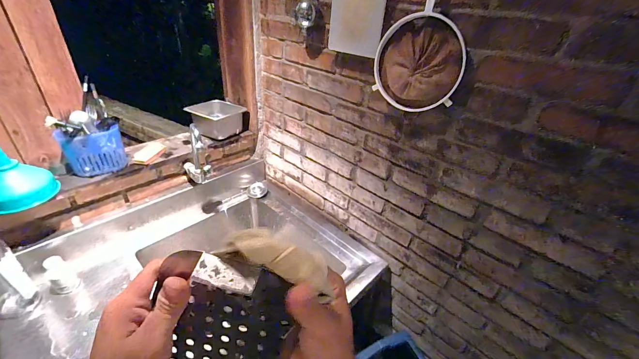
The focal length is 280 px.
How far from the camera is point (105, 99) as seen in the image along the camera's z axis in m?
2.17

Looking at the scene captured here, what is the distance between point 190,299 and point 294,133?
0.77 m

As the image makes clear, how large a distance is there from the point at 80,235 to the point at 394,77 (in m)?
0.94

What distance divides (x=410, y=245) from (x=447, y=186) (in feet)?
0.72

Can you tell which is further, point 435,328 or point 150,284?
point 435,328

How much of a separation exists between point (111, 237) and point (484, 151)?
1.03 metres

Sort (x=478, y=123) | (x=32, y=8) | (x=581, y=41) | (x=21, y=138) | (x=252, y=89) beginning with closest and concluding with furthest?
1. (x=581, y=41)
2. (x=478, y=123)
3. (x=32, y=8)
4. (x=21, y=138)
5. (x=252, y=89)

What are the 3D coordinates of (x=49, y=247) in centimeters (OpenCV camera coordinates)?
(-71.7, 18.2, 74.9)

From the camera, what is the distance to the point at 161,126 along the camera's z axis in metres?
1.81

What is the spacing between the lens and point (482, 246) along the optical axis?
0.66 meters

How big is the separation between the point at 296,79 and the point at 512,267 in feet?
2.48

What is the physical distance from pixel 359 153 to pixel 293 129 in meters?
0.28

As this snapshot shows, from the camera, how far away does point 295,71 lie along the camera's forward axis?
87.1 cm

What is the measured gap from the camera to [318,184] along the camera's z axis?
0.99 metres

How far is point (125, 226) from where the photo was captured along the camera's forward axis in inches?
34.35

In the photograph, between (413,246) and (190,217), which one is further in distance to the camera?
(190,217)

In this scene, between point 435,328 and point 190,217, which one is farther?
point 190,217

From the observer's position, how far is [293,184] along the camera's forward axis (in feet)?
3.57

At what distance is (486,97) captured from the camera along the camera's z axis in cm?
53.8

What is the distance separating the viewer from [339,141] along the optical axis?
0.85 meters

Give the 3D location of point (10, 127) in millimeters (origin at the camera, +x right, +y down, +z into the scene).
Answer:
(-763, -127, 696)

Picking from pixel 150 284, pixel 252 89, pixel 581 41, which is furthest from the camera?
pixel 252 89

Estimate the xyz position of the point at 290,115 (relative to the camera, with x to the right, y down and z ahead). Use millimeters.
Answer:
(-100, -219, 965)
